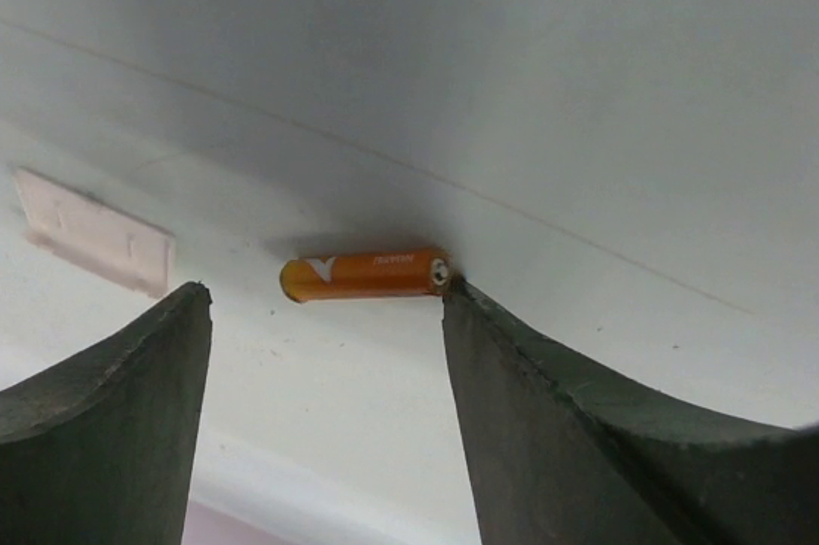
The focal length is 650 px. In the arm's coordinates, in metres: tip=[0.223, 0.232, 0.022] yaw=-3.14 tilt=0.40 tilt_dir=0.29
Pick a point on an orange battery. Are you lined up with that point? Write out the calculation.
Orange battery: pixel (416, 272)
Where the gripper would land: (333, 286)
Gap right in the image ≈ 0.017 m
Gap up in the image ≈ 0.014 m
Image right, in the arm's axes = (cos(yaw), sin(yaw)) = (cos(-3.14), sin(-3.14)) = (-1.000, -0.002)
Image up, in the arm's axes = (-sin(yaw), cos(yaw)) = (0.002, -1.000)
Move = gap right · image right + gap up · image up = 0.017 · (-1.000, -0.002) + 0.014 · (0.002, -1.000) = (-0.017, -0.014) m
Goal = tip + move = (0.223, 0.232) + (-0.017, -0.014) = (0.206, 0.218) m
Distance to move = √((-0.017)² + (-0.014)²) = 0.022 m
Lined up (within 0.02 m)? 0.022 ≥ 0.02, so no
